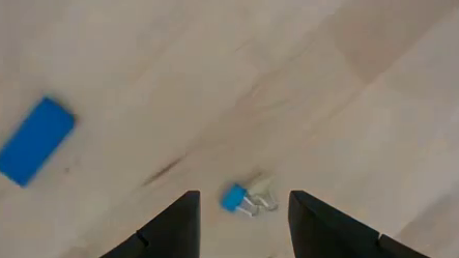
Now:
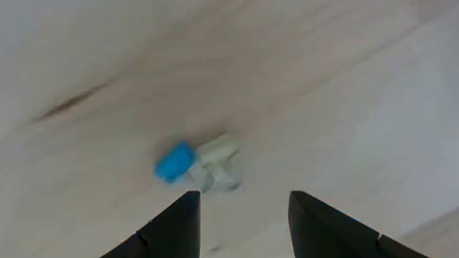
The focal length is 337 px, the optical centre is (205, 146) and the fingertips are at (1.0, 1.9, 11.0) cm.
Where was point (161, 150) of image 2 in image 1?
[223, 190]
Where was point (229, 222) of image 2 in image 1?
[275, 235]
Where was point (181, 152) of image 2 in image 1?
[236, 189]
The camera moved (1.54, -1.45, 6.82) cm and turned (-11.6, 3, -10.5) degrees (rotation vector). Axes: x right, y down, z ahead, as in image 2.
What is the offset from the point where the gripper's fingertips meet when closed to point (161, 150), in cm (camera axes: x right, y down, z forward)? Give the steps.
Same point in image 1: (223, 190)
Lens distortion: small
With the camera's turn undone = (223, 190) rotated by (11.6, -3, 10.5) degrees = (203, 123)
Shift in x = 203 - 161 = 42 px
Pixels from centre = 203 - 205 = -2 px
Depth = (focal length * move right - pixels from centre * move ahead) / shift = (337 * 1.54 - (-2) * 6.82) / 42 = (518.98 - (-13.64)) / 42 = 532.62 / 42 = 12.7 cm
Right of the camera = (x - centre x) * depth / focal length = (161 - 205) * 12.7 / 337 = -1.7 cm
Down from the camera = (y - centre y) * depth / focal length = (150 - 146) * 12.7 / 337 = 0.2 cm
From the fingertips = (right, down, depth) - fingertips = (-1.7, 0.2, 12.7) - (1.0, 1.9, 11.0) = (-2.7, -1.7, 1.7) cm
Between the fingers? no
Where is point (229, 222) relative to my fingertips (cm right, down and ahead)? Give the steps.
Same point in image 1: (275, 235)
Lens distortion: small
With the camera's turn undone = (275, 235) rotated by (11.6, -3, 10.5) degrees = (244, 174)
Shift in y = 174 - 222 = -48 px
Pixels from centre = 174 - 146 = 28 px
Depth = (focal length * move down - pixels from centre * move ahead) / shift = (337 * (-1.45) - 28 * 6.82) / (-48) = (-488.65 - 190.96) / (-48) = -679.61 / (-48) = 14.2 cm
Right of the camera = (x - centre x) * depth / focal length = (229 - 205) * 14.2 / 337 = 1.0 cm
Down from the camera = (y - centre y) * depth / focal length = (222 - 146) * 14.2 / 337 = 3.2 cm
From the fingertips = (right, down, depth) - fingertips = (1.0, 3.2, 14.2) - (1.0, 1.9, 11.0) = (0.0, 1.3, 3.2) cm
Between the fingers? no
